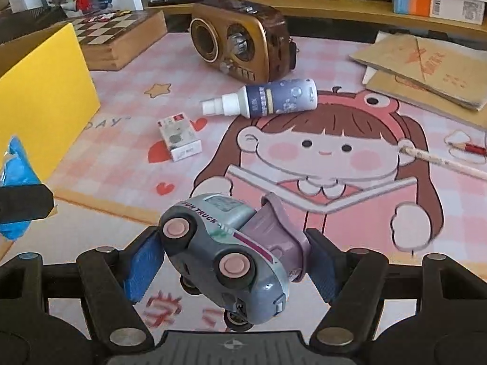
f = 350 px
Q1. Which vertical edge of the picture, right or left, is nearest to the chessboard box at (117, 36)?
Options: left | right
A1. left

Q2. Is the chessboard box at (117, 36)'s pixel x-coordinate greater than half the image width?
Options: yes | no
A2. no

